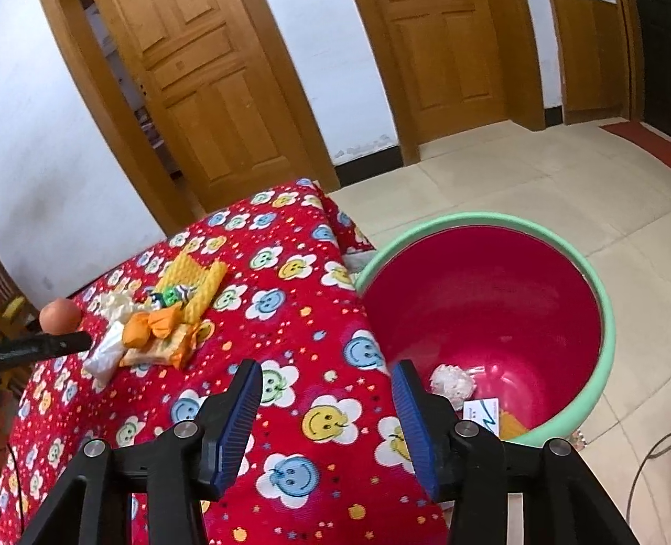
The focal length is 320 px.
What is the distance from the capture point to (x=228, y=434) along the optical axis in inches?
2.92

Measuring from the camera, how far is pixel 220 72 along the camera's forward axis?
1.36 meters

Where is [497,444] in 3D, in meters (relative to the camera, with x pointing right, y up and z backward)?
(0.041, -0.043, -0.066)

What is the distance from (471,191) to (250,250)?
3.876 feet

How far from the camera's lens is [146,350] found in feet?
0.84

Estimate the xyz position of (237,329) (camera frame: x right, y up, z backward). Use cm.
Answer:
(-8.5, -4.9, -26.9)

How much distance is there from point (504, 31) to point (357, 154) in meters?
1.21

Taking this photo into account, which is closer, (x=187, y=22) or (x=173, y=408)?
(x=173, y=408)

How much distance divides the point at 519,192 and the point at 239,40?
147.7 centimetres

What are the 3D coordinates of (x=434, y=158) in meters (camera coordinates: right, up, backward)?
(0.524, 0.603, -1.580)

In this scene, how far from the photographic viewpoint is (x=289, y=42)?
1.13 m

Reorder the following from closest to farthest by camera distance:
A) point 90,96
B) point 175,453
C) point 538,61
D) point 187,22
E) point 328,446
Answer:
1. point 175,453
2. point 328,446
3. point 90,96
4. point 187,22
5. point 538,61

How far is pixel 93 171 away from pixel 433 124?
6.231 ft

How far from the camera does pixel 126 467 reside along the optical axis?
59 mm

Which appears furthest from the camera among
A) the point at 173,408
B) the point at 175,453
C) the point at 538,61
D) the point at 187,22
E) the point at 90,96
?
the point at 538,61

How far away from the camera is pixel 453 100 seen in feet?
5.31

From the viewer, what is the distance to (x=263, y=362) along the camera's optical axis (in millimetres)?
230

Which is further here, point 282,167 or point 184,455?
point 282,167

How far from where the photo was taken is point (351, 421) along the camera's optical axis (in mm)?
179

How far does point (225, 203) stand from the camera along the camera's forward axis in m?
1.90

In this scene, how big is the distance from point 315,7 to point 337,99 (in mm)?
465

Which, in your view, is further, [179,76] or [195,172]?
[195,172]
